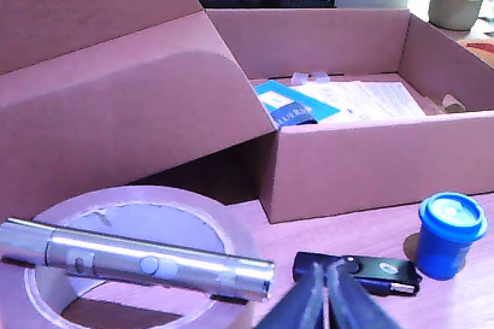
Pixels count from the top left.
From one end to the other, the small blue cup at (452, 217) is roughly 1.9 inches.
The distance between the lens and the silver metal flashlight at (88, 253) is 8.4 inches.
From the lens, the small blue cup at (452, 217) is about 11.8 inches away.
A gripper closing on the small blue cup at (452, 217) needs an opening of about 1.2 inches.
